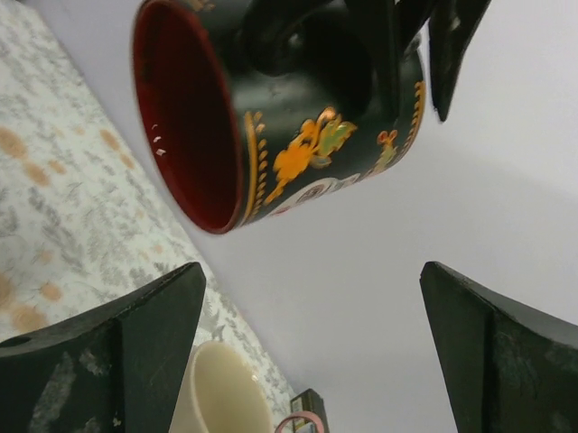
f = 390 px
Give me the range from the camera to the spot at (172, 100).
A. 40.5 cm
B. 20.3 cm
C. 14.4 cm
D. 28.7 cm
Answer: B
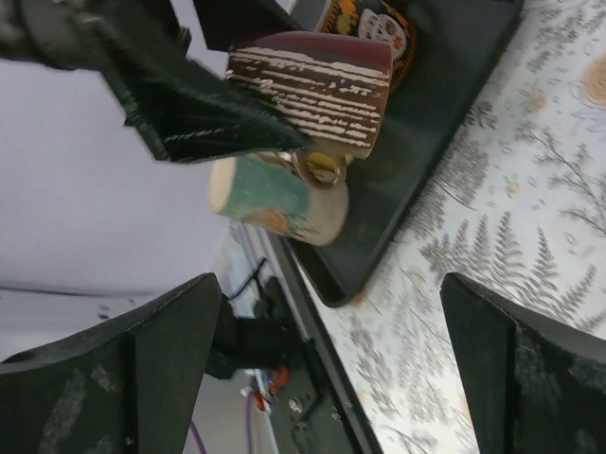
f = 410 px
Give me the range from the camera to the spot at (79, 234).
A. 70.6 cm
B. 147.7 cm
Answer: A
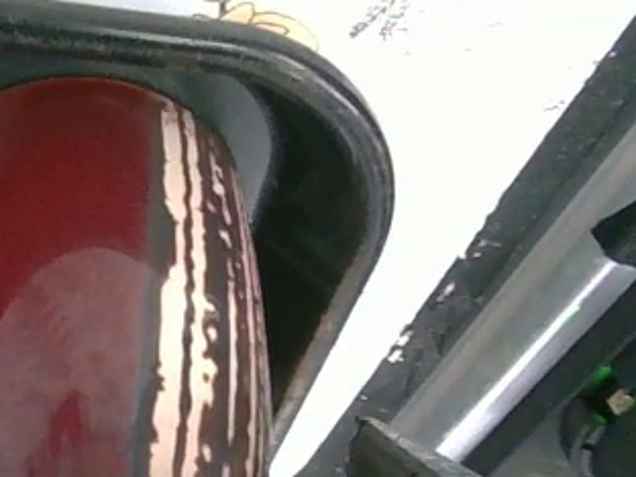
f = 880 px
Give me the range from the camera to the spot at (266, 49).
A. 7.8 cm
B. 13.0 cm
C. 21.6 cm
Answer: B
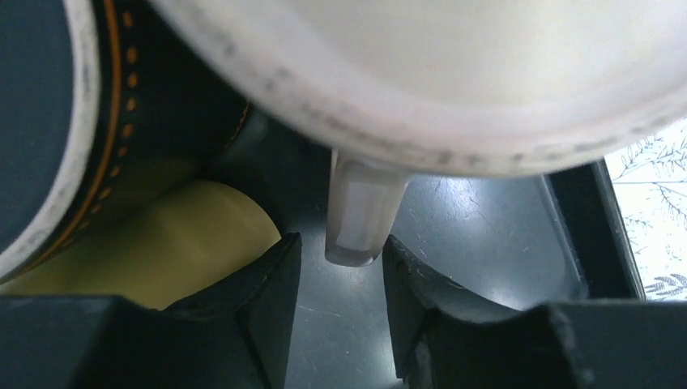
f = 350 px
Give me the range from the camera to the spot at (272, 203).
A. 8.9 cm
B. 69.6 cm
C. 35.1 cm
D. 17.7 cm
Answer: D
